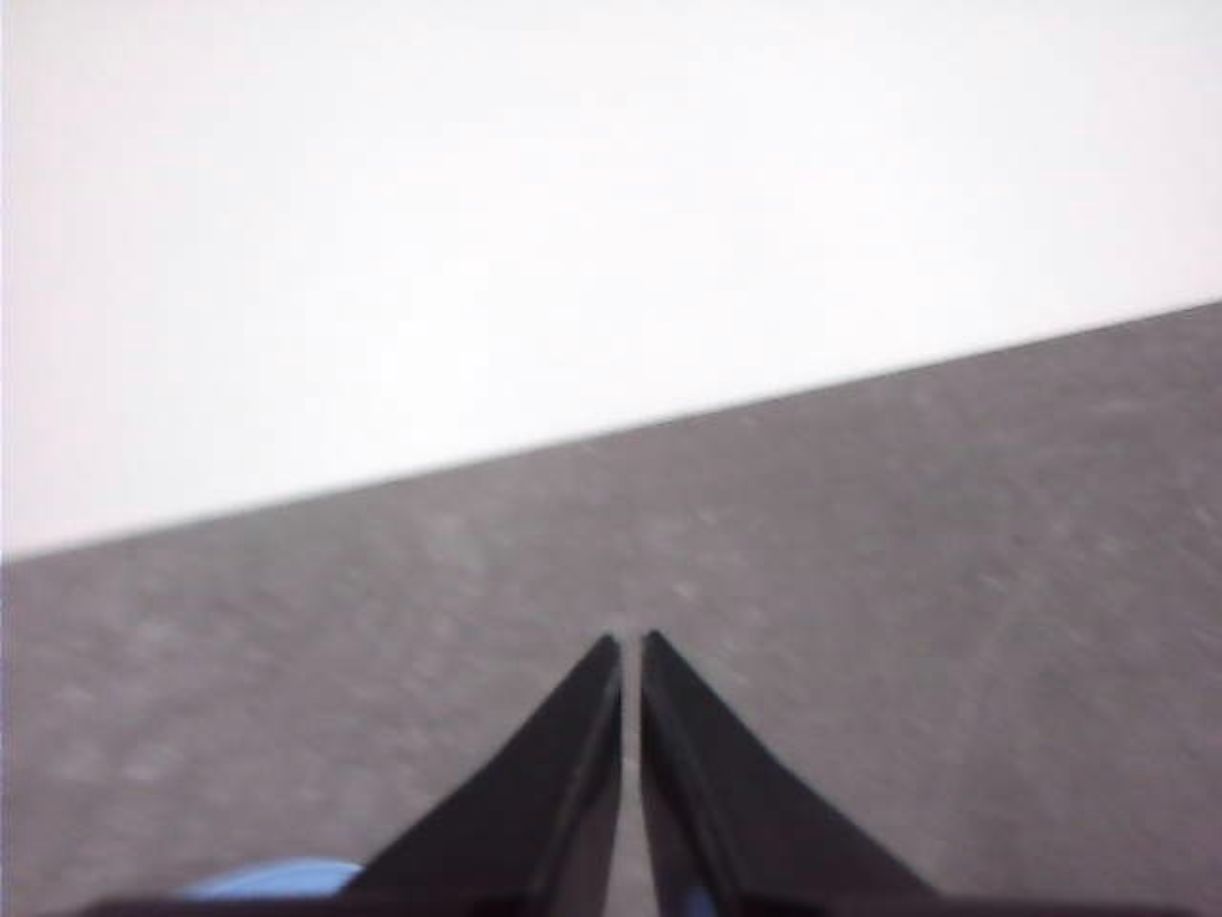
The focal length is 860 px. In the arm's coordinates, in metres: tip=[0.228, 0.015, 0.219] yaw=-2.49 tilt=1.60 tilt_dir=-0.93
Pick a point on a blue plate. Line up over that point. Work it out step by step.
Blue plate: pixel (270, 881)
Going straight down, the gripper lands: below the image
Offset right in the image ≈ -0.196 m
Offset up in the image ≈ 0.166 m
Image right, in the arm's axes = (cos(yaw), sin(yaw)) = (cos(-2.49), sin(-2.49)) = (-0.795, -0.606)
Image up, in the arm's axes = (-sin(yaw), cos(yaw)) = (0.606, -0.795)
Move = offset right · image right + offset up · image up = -0.196 · (-0.795, -0.606) + 0.166 · (0.606, -0.795) = (0.256, -0.013) m
Goal = tip + move = (0.228, 0.015) + (0.256, -0.013) = (0.484, 0.002) m
Length of the move = √(0.256² + (-0.013)²) = 0.256 m
Already lined up (within 0.02 m)? 0.256 ≥ 0.02, so no
